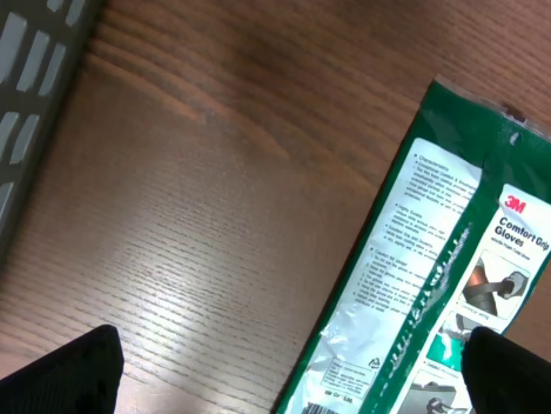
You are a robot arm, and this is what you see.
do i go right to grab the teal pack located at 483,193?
yes
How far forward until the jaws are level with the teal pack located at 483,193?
16.4 centimetres
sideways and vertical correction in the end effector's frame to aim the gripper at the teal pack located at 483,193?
right: 13.0 centimetres, down: 2.8 centimetres
